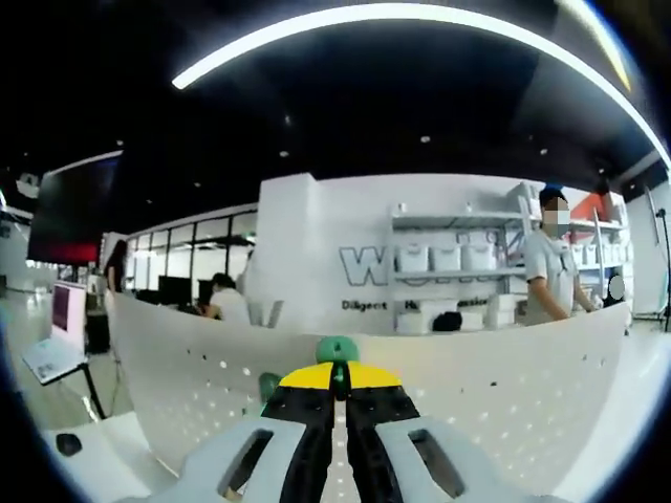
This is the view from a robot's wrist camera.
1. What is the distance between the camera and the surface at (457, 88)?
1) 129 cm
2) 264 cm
1
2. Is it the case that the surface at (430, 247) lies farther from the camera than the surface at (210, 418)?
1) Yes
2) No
1
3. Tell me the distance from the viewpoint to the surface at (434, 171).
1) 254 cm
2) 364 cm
1
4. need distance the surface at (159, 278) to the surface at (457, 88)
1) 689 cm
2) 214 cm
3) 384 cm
3
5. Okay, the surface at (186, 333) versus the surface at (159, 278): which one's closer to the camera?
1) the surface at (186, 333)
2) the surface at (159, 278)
1
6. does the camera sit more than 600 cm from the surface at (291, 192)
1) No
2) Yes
1
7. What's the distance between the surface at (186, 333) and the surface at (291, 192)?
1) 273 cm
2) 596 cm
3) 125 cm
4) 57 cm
1
